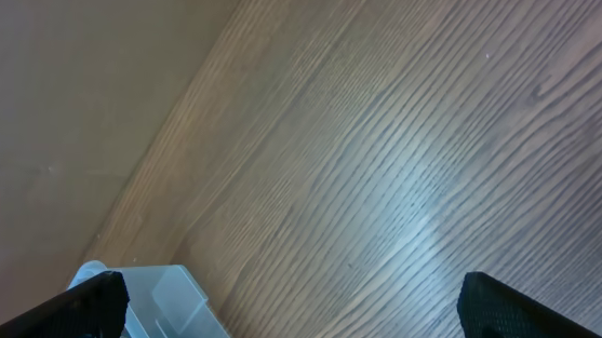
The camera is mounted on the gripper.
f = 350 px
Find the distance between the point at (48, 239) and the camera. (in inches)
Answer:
21 inches
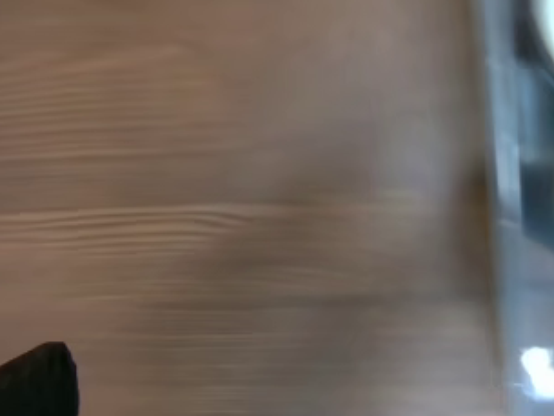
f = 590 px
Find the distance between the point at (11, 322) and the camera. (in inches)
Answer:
19 inches
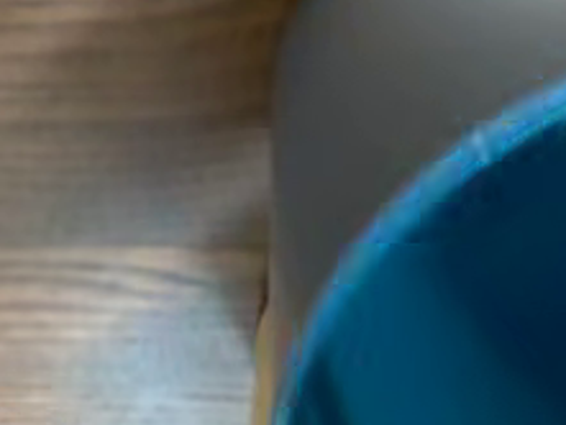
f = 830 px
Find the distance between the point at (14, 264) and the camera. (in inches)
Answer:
10 inches
